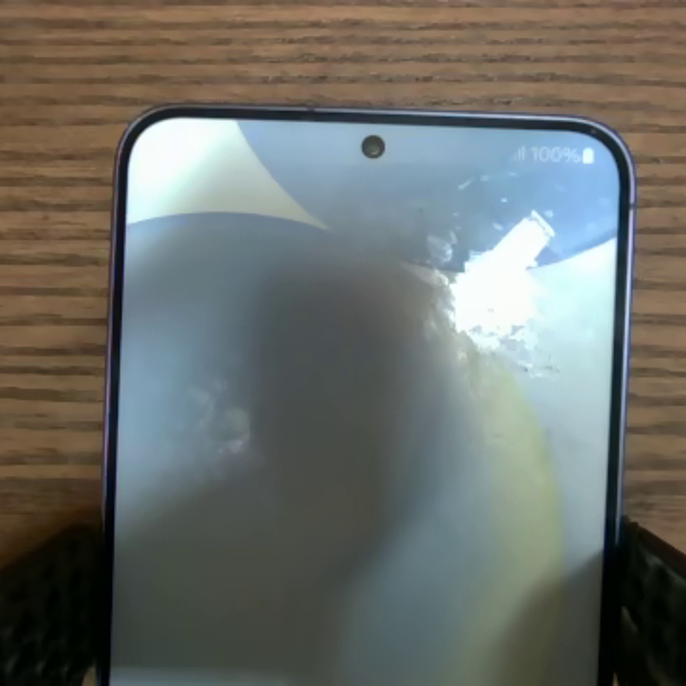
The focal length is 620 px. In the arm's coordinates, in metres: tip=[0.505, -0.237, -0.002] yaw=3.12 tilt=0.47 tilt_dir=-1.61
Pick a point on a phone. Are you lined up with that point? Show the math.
Phone: at (368, 382)
Spot straight below the gripper: (334, 563)
Gap right in the image: about 0.004 m
Gap up in the image: about 0.028 m
Image right, in the arm's axes = (cos(yaw), sin(yaw)) = (cos(3.12), sin(3.12)) = (-1.000, 0.022)
Image up, in the arm's axes = (-sin(yaw), cos(yaw)) = (-0.022, -1.000)
Move = gap right * image right + gap up * image up = 0.004 * (-1.000, 0.022) + 0.028 * (-0.022, -1.000) = (-0.005, -0.028) m
Goal = tip + move = (0.505, -0.237) + (-0.005, -0.028) = (0.500, -0.265) m
Length of the move = sqrt((-0.005)^2 + (-0.028)^2) = 0.028 m
Lined up (within 0.02 m)? 0.028 >= 0.02, so no
